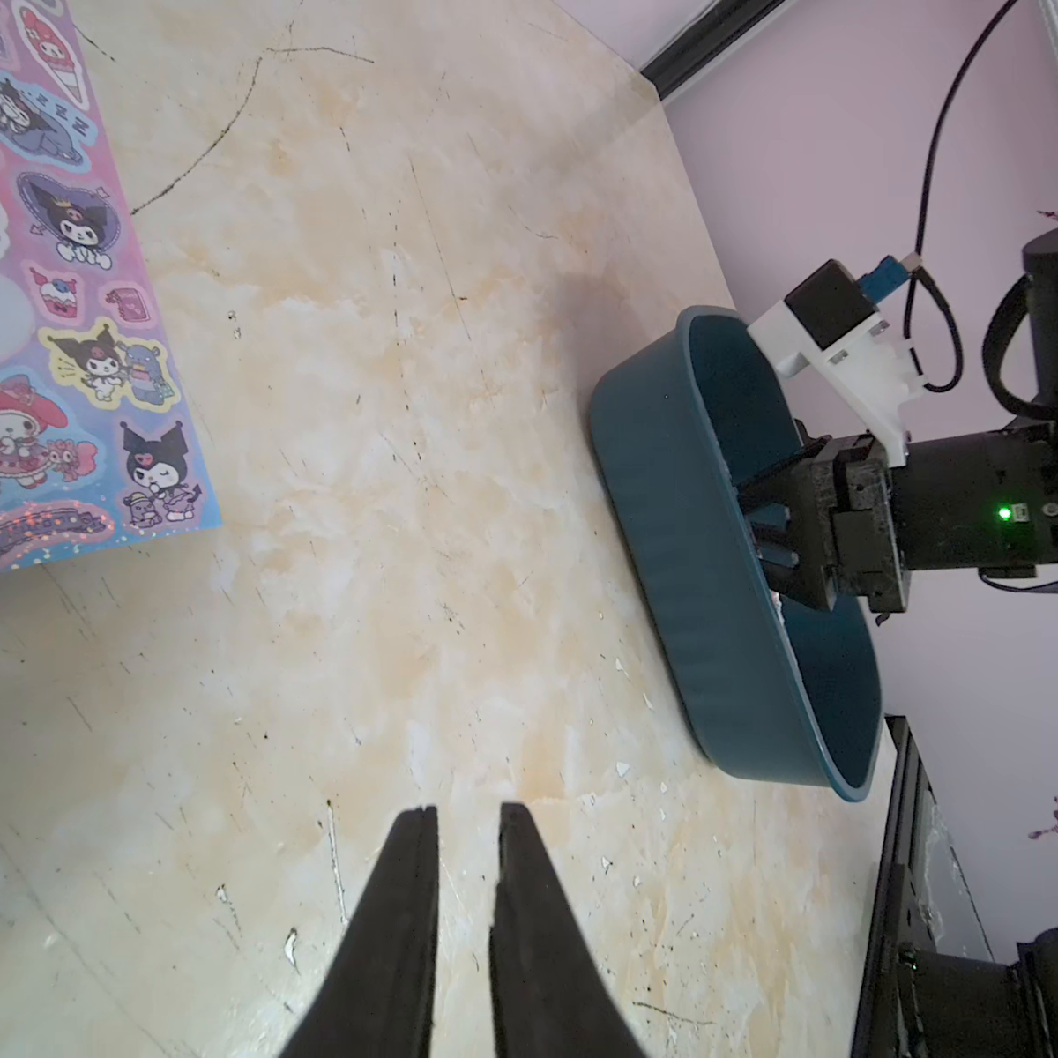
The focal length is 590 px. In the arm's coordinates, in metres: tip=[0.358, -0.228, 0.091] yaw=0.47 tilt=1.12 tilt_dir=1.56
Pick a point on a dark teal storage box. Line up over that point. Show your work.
Dark teal storage box: pixel (683, 550)
Where the gripper would land: (239, 834)
Offset right in the image ~ 0.195 m
Offset up in the image ~ 0.113 m
Image right, in the arm's axes = (cos(yaw), sin(yaw)) = (cos(0.47), sin(0.47)) = (0.892, 0.453)
Image up, in the arm's axes = (-sin(yaw), cos(yaw)) = (-0.453, 0.892)
Move = offset right * image right + offset up * image up = 0.195 * (0.892, 0.453) + 0.113 * (-0.453, 0.892) = (0.123, 0.189) m
Goal = tip + move = (0.358, -0.228) + (0.123, 0.189) = (0.481, -0.039) m
Distance to move = sqrt(0.123**2 + 0.189**2) = 0.225 m
Lined up to begin with (within 0.02 m)? 0.225 >= 0.02, so no
